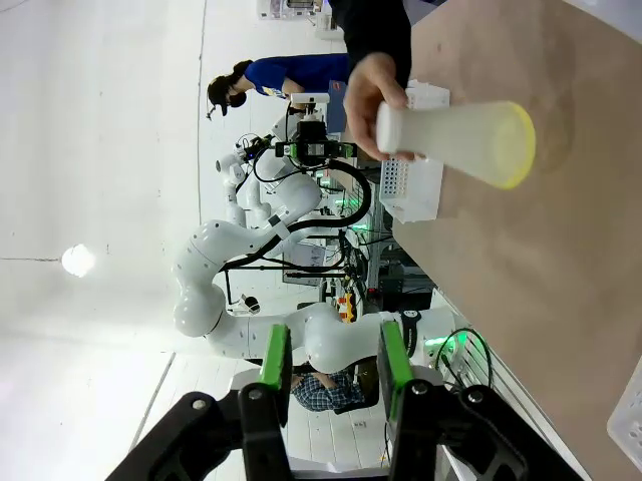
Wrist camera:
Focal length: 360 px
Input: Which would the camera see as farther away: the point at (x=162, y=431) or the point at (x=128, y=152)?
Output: The point at (x=128, y=152) is deeper.
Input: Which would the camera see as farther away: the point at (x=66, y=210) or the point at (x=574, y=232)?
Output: The point at (x=66, y=210) is deeper.
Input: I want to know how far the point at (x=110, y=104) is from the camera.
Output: Roughly 398 centimeters from the viewpoint.
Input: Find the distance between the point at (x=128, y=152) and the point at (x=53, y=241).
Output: About 186 centimeters, straight-line.
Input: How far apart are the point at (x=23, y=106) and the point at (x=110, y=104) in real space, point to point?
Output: Around 153 centimeters.
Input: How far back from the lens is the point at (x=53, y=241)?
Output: Its depth is about 437 centimeters.
